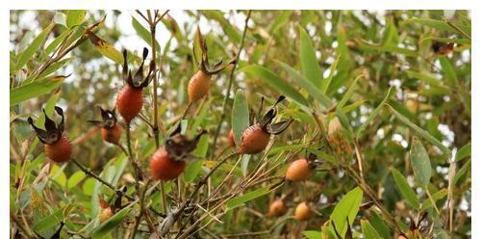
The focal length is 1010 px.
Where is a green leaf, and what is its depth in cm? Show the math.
Position in the image: (275, 82)
Edges: (245, 66), (307, 103)
Size in pixels = √((307 − 245)² + (103 − 66)²) = 72 px
Actual size ≈ 3.8 cm
Depth = focal length × actual size / size in pixels = 1010 × 3.8 / 72 = 53.3 cm
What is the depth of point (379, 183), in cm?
90.9
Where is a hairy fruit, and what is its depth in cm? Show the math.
Position in the image: (54, 138)
Edges: (43, 110), (63, 161)
Size in pixels = √((63 − 43)² + (161 − 110)²) = 55 px
Actual size ≈ 3.0 cm
Depth = focal length × actual size / size in pixels = 1010 × 3.0 / 55 = 55.1 cm
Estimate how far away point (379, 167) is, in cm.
94.8
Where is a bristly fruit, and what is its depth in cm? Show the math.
Position in the image: (133, 89)
Edges: (125, 121), (143, 48)
Size in pixels = √((143 − 125)² + (121 − 48)²) = 75 px
Actual size ≈ 4.0 cm
Depth = focal length × actual size / size in pixels = 1010 × 4.0 / 75 = 53.9 cm
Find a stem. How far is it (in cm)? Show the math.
Position in the image: (231, 81)
Edges: (212, 154), (250, 10)
Size in pixels = √((250 − 212)² + (154 − 10)²) = 149 px
Actual size ≈ 10.6 cm
Depth = focal length × actual size / size in pixels = 1010 × 10.6 / 149 = 71.9 cm
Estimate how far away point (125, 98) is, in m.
0.53
